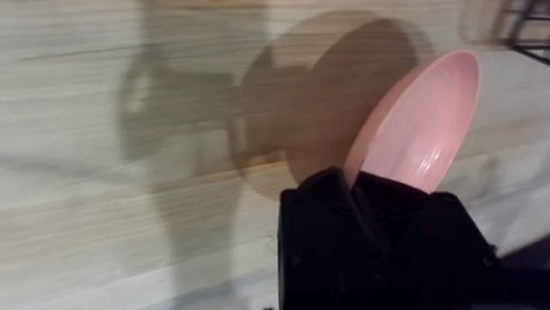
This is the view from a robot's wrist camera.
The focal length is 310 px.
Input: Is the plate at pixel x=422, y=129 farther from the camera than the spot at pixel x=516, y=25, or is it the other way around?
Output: spot at pixel x=516, y=25
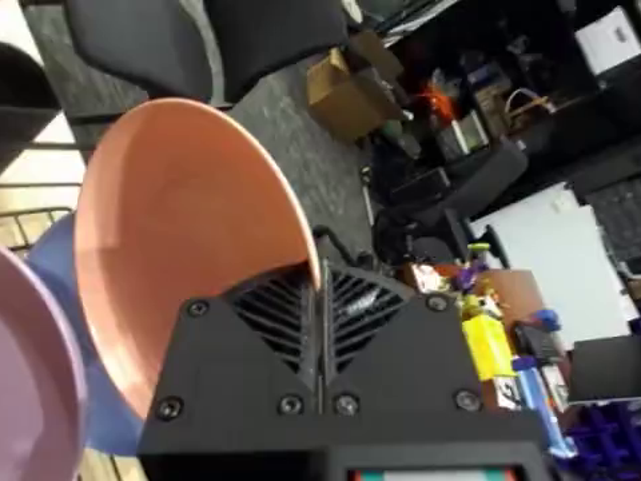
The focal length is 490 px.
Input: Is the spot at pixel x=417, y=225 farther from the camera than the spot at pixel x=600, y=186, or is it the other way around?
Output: spot at pixel x=600, y=186
